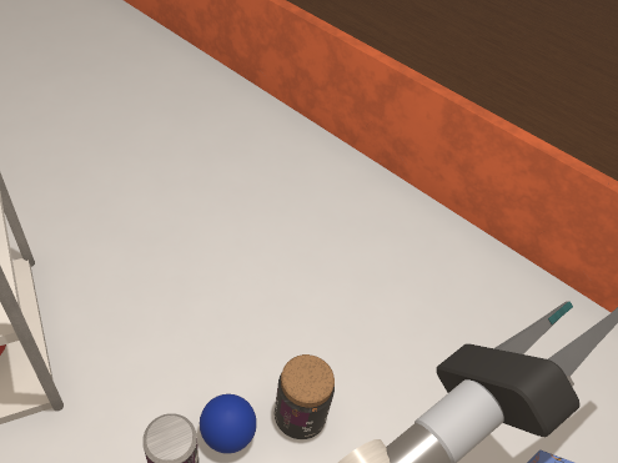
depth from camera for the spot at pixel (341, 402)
802 mm.
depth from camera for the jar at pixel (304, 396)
690 mm.
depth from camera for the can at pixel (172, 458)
601 mm.
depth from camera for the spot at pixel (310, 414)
706 mm.
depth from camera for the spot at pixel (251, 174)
1044 mm.
